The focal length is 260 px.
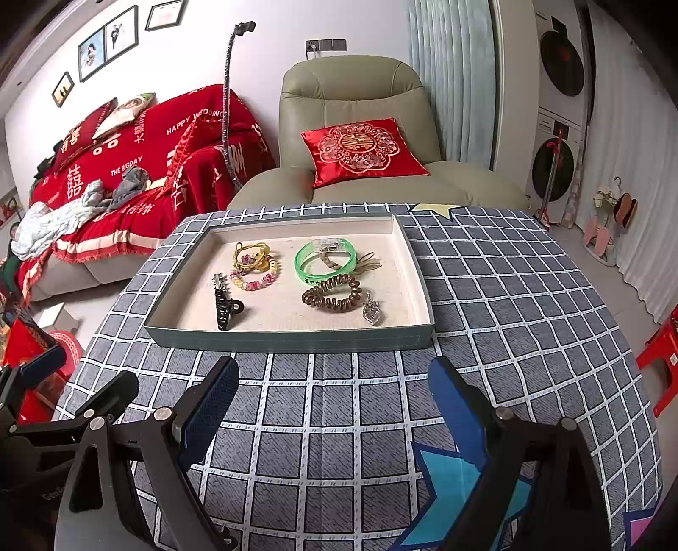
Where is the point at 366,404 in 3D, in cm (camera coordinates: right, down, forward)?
(2.8, 9.2, 19.3)

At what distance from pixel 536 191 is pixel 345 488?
71.68 inches

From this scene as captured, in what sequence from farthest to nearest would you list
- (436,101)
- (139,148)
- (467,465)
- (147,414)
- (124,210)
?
(139,148)
(436,101)
(124,210)
(147,414)
(467,465)

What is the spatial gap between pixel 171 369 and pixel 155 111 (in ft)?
5.63

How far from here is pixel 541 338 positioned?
0.21 metres

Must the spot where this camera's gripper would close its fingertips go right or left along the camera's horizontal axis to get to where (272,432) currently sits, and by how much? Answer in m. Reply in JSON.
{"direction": "left", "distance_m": 0.047}

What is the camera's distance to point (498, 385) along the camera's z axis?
187mm

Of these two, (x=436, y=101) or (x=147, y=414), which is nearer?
(x=147, y=414)

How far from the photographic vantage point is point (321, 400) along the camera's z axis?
7.82 inches

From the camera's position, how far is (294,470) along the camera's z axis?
155 millimetres

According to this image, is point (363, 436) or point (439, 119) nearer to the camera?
point (363, 436)

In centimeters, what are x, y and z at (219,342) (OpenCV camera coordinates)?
(-10.5, 5.0, 22.6)

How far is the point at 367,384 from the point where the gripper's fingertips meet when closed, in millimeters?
94

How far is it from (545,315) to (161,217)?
118.6 cm

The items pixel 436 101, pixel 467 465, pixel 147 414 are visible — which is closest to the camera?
pixel 467 465

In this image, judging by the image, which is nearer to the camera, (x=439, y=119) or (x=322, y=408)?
(x=322, y=408)

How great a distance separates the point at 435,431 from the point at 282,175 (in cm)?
87.8

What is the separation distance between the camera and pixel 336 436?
174 millimetres

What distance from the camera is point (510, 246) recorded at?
34.3 centimetres

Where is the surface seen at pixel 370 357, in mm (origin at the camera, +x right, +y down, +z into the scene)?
(34, 61, 227)

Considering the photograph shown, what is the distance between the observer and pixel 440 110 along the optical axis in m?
1.02

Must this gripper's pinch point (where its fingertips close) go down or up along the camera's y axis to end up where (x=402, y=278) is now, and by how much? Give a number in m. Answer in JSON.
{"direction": "up", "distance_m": 0.050}

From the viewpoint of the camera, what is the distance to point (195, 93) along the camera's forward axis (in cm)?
106.0

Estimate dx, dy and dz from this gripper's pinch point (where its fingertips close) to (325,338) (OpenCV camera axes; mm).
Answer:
(-6, 5, 86)

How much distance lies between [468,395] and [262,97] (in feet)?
5.77

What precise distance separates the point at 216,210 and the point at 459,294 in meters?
0.88

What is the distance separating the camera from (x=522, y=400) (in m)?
0.17
